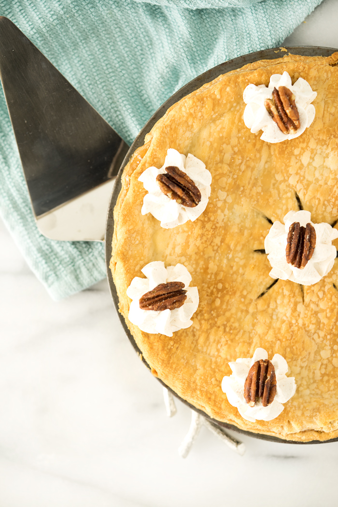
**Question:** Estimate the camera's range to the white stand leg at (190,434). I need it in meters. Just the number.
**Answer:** 0.429

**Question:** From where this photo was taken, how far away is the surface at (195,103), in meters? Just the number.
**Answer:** 0.328

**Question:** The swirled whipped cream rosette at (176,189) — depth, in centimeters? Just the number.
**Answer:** 31.6

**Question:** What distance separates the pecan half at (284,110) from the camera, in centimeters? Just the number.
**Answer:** 32.1

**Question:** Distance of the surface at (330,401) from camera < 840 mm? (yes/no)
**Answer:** yes

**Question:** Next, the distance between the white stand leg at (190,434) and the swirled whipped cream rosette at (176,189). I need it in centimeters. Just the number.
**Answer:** 20.9

